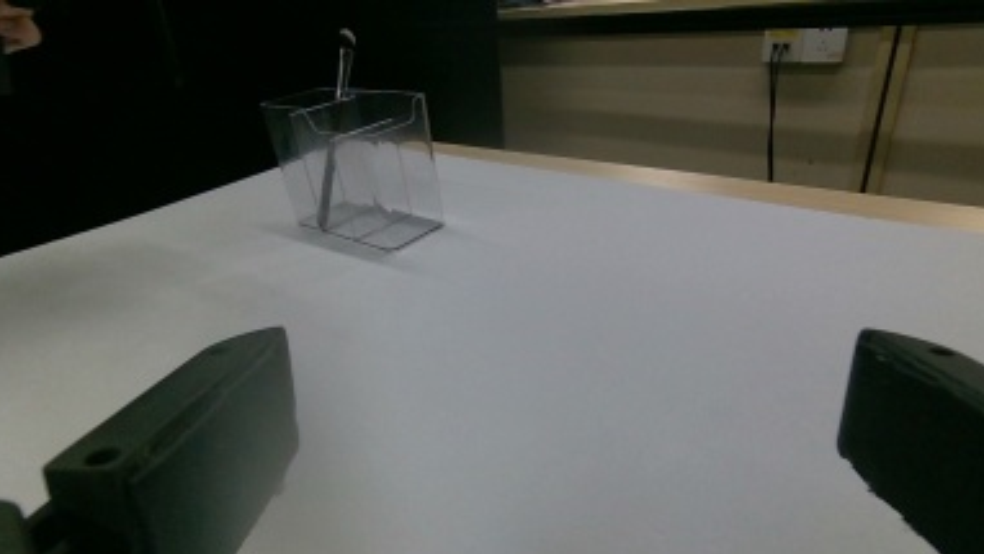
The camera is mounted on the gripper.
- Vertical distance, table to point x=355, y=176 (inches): 2
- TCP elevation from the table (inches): 4
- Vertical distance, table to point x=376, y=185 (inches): 2
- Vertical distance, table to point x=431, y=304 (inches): 0
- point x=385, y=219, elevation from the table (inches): 1
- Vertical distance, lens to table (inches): 7
